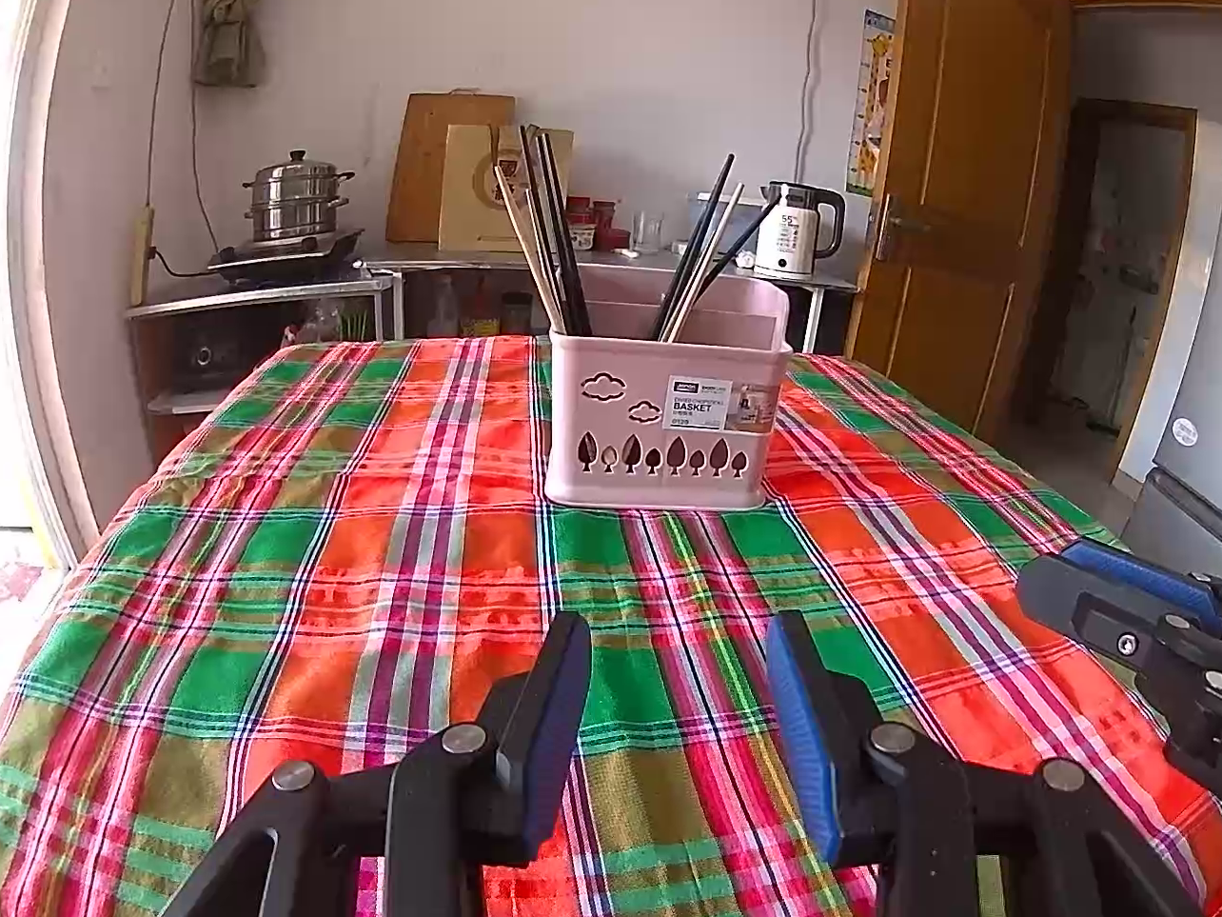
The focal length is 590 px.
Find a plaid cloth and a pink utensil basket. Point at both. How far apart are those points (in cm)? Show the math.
Plaid cloth: pixel (322, 584), depth ≈ 26.1 cm
Pink utensil basket: pixel (655, 425), depth ≈ 35.6 cm
Difference in the image plane ≈ 19.3 cm
Depth difference = 35.6 - 26.1 = 9.5 cm
Distance = sqrt(difference in the image plane^2 + depth difference^2) = sqrt(19.3^2 + 9.5^2) = 21.5 cm
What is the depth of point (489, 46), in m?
1.252
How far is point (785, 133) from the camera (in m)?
1.588
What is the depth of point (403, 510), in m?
0.327
